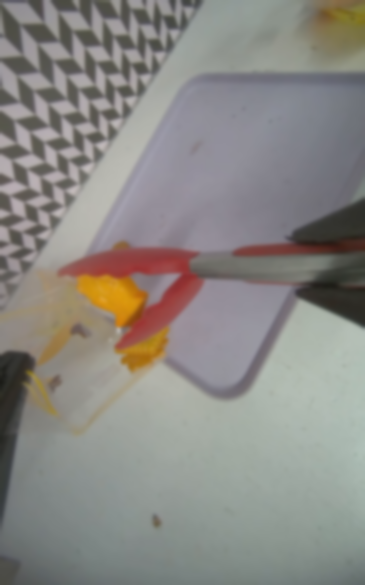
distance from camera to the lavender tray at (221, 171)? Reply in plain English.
28.2 cm.

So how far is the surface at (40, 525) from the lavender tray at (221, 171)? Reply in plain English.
Straight line: 50.5 cm.

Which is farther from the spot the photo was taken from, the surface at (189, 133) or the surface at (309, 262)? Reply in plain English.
It's the surface at (189, 133).

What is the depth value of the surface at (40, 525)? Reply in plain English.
About 27.5 cm from the camera.

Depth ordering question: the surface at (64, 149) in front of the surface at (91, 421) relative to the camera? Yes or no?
No.

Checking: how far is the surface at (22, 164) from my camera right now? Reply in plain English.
I'd estimate 32.9 cm.

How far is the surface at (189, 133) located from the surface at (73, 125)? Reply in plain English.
Somewhere around 18.9 cm.

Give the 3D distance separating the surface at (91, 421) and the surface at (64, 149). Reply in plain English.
Close to 42.9 cm.

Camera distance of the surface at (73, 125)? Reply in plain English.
Roughly 34.3 cm from the viewpoint.

